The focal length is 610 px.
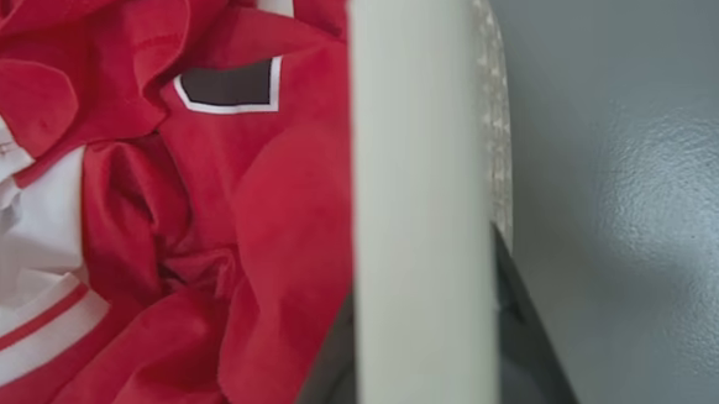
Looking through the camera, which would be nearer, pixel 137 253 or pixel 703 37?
pixel 703 37

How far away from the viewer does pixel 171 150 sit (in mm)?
209

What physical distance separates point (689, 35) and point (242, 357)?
0.16m

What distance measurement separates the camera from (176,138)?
0.678 feet

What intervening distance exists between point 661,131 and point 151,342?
0.548ft

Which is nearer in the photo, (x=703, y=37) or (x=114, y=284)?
(x=703, y=37)

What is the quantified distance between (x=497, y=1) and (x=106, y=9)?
13.5cm

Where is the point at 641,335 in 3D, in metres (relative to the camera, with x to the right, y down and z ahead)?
(0.086, 0.041, 0.179)

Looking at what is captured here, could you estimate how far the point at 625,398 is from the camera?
18.3 cm

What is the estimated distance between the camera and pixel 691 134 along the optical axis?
171mm

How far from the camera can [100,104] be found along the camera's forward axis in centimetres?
21.5

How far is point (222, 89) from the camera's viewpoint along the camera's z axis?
190 mm

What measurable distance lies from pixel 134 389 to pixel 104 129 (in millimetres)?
90

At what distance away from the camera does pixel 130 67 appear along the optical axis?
0.21m

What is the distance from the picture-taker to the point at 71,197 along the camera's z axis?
20.6cm

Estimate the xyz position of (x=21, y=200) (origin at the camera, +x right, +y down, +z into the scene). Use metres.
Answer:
(-0.113, 0.000, 0.211)

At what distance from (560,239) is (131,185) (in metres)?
0.14

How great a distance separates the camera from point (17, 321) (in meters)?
0.19

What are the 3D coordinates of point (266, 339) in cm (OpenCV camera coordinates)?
(-2.2, 3.4, 15.2)

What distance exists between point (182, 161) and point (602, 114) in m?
0.14
